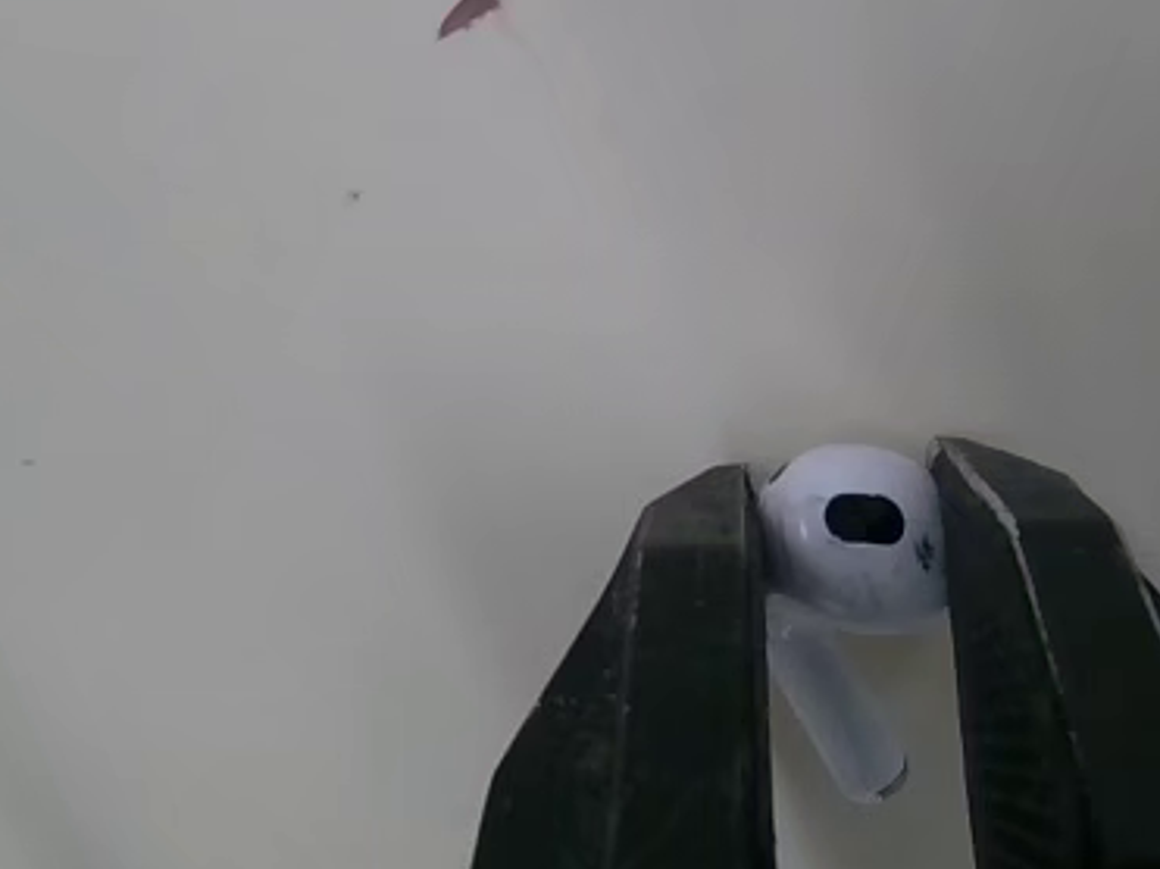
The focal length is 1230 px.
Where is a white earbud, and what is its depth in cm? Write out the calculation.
Pixel: (848, 517)
Endpoints: (845, 449), (869, 799)
Span in pixels = sqrt((869 - 845)**2 + (799 - 449)**2) = 351 px
Actual span ~ 3.0 cm
Distance = focal length * actual span / span in pixels = 1230 * 3.0 / 351 = 10.5 cm
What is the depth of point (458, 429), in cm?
10.5
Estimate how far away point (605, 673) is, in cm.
7.1
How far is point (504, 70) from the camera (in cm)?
10.1
